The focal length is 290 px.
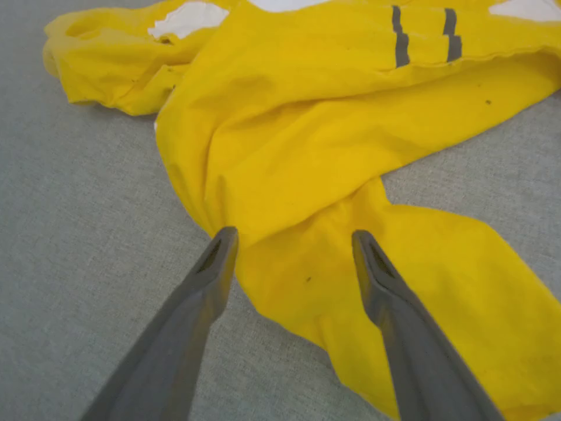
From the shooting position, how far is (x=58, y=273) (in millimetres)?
177

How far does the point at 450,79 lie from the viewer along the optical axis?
165 millimetres

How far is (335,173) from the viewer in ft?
0.485

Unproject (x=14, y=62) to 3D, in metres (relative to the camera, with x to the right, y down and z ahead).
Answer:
(-0.245, -0.136, 0.253)

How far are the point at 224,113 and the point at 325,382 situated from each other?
141 mm

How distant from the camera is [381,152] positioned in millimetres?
159

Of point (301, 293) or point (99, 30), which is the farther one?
point (99, 30)

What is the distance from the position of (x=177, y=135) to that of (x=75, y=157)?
11.5 centimetres

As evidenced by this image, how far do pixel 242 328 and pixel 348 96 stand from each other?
138 mm

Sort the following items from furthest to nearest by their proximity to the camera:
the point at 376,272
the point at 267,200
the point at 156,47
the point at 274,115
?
the point at 156,47, the point at 274,115, the point at 267,200, the point at 376,272

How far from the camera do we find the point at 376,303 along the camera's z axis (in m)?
0.082

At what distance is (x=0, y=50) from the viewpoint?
265 mm

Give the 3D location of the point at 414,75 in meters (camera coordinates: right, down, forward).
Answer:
(0.074, -0.075, 0.157)

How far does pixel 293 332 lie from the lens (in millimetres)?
145

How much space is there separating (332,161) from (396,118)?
4.6 cm

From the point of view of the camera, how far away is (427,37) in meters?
0.165

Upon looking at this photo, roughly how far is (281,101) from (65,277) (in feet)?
0.552

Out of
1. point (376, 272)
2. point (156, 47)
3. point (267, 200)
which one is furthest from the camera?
point (156, 47)

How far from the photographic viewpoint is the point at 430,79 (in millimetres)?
161

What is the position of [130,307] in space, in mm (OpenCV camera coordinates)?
(-85, 55, 162)

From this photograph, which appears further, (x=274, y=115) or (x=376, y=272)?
(x=274, y=115)

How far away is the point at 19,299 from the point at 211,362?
5.36 inches

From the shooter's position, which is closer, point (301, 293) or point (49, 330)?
point (301, 293)
